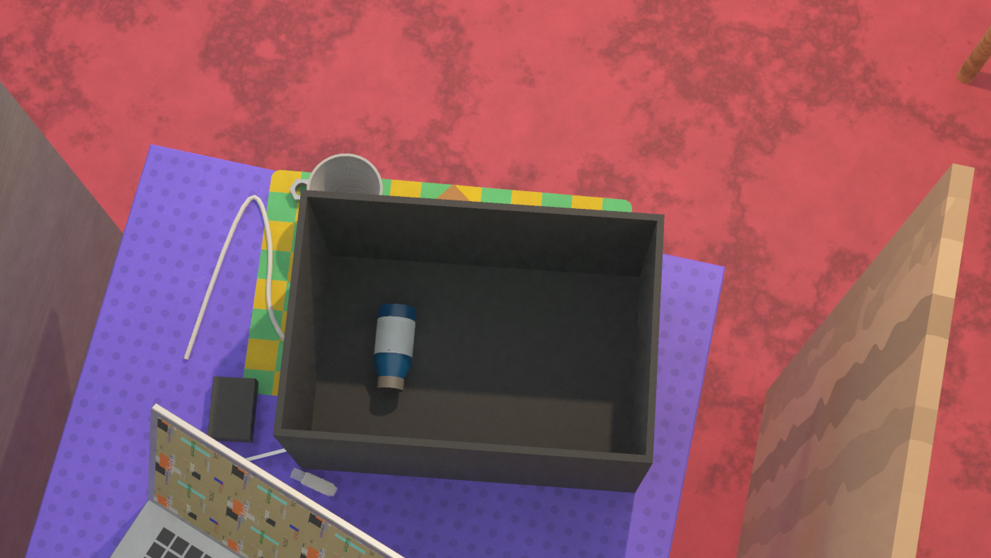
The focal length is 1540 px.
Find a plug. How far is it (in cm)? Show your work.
Position in the image: (314, 482)
Edges: (292, 472), (335, 491)
Size in pixels = sqrt((335 - 292)^2 + (491 - 472)^2) = 47 px
Real size ≈ 5.4 cm
Distance from the camera = focal length * real size / size in pixels = 1540 * 5.4 / 47 = 176.9 cm
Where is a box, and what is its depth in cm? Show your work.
Position in the image: (233, 409)
Edges: (210, 407), (255, 411)
Size in pixels = sqrt((255 - 210)^2 + (411 - 407)^2) = 45 px
Real size ≈ 5.1 cm
Distance from the camera = focal length * real size / size in pixels = 1540 * 5.1 / 45 = 174.5 cm
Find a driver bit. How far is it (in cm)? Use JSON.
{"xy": [267, 454], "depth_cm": 174.9}
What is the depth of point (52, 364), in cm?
217.8
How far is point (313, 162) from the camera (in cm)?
251.0
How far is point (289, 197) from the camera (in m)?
1.84
